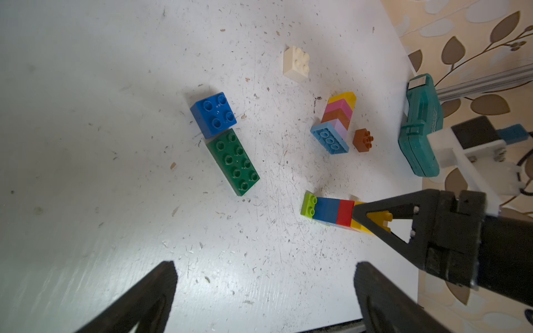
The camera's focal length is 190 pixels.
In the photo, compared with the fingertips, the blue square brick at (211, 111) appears higher.
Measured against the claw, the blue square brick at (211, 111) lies left.
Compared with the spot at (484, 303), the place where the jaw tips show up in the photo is higher.
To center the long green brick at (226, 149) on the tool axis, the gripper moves 4.0 centimetres left and 1.5 centimetres up.
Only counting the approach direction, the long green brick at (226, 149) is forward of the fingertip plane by 11.7 centimetres.
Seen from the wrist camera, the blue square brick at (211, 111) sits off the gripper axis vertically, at 5.2 centimetres up.
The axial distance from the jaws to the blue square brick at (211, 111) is 11.7 centimetres.
